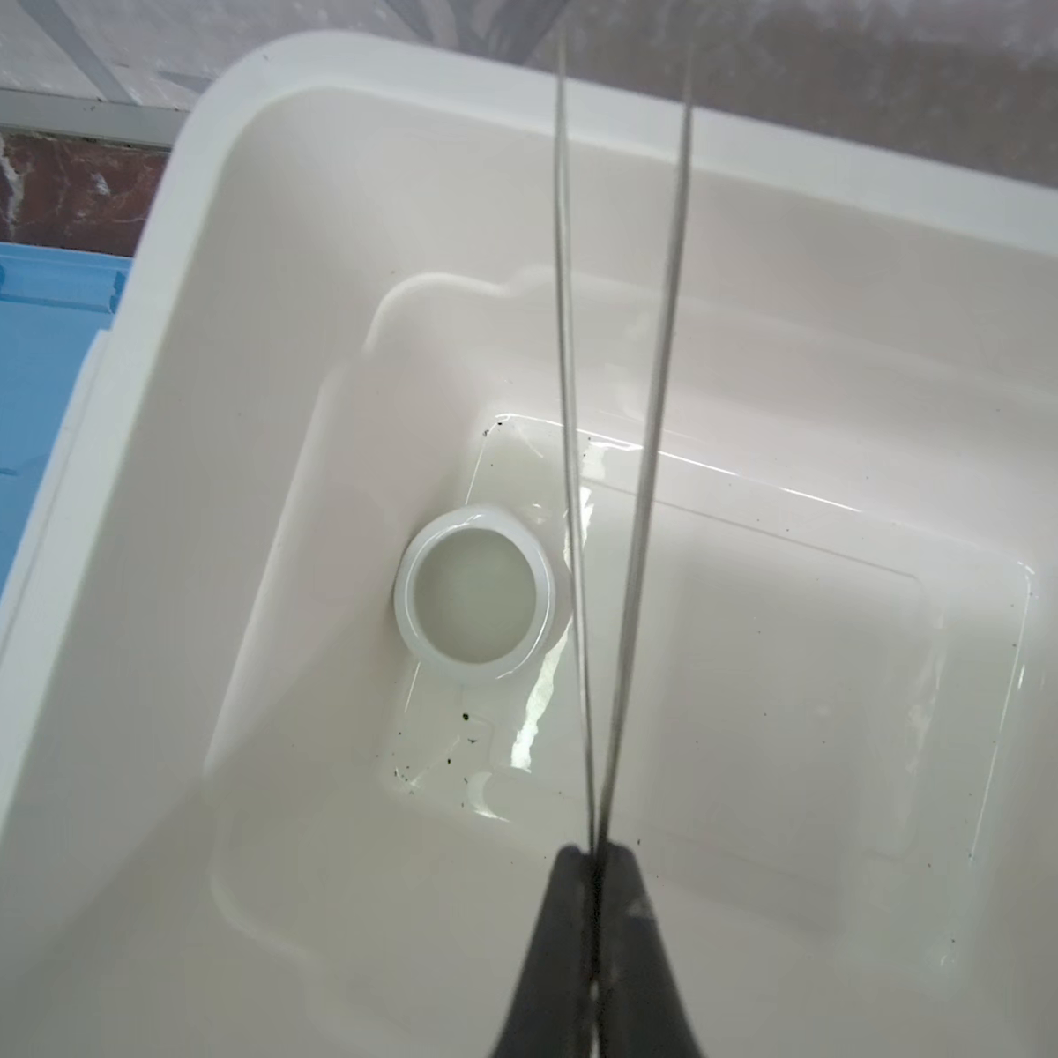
**Question:** If the camera pans left, does the white bin at x=1040, y=787 leave the frame later or earlier than whatever is at the centre right now?
**Answer:** earlier

**Question:** Suppose the image were accidentally flipped left-to-right. On which side of centre would the white bin at x=1040, y=787 then be, right or left?
**Answer:** left

